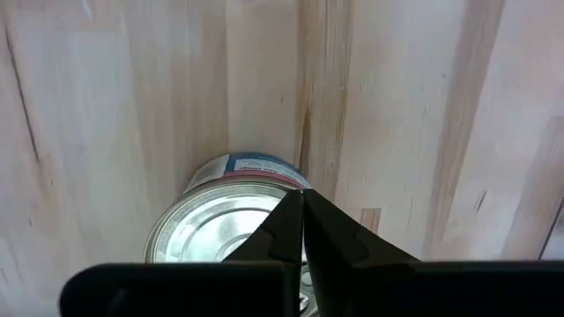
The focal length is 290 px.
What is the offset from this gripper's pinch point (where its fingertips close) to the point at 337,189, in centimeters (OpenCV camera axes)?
(2.1, 0.0, 5.1)

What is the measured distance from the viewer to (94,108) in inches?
5.35

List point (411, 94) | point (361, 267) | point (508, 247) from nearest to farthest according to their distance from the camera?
point (361, 267)
point (411, 94)
point (508, 247)

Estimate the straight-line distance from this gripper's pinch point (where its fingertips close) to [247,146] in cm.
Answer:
5.4

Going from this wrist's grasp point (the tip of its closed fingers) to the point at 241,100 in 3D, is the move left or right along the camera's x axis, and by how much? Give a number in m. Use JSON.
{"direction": "left", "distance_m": 0.030}

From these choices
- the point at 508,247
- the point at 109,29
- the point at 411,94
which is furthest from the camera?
the point at 508,247

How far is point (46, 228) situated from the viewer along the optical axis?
0.155m

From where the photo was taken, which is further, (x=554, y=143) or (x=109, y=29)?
(x=554, y=143)

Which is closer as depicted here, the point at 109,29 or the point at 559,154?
the point at 109,29

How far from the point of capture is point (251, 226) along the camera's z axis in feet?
0.386

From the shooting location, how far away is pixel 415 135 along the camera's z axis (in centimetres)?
15.3

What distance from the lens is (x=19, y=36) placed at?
0.406 ft

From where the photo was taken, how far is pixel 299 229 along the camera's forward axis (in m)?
0.074

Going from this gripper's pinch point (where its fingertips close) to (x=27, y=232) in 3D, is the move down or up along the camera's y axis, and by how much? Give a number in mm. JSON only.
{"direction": "down", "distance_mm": 23}

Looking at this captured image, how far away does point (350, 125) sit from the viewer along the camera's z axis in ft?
0.488

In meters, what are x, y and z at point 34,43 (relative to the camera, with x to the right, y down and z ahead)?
(-0.108, -0.050, 0.125)

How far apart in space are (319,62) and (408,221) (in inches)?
4.23

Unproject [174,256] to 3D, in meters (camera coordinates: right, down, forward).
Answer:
(-0.044, 0.041, 0.117)

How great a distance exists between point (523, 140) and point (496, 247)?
0.072 m

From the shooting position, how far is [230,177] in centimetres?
11.3

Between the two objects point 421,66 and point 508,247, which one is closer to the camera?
point 421,66

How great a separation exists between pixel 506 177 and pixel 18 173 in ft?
0.874

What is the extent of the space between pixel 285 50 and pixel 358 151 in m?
0.064

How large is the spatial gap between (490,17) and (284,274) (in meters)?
0.164

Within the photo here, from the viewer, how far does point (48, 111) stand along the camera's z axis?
13.5cm

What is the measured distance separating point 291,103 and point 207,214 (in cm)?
6.7

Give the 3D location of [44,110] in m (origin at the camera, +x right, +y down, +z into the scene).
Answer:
(-0.112, -0.022, 0.135)
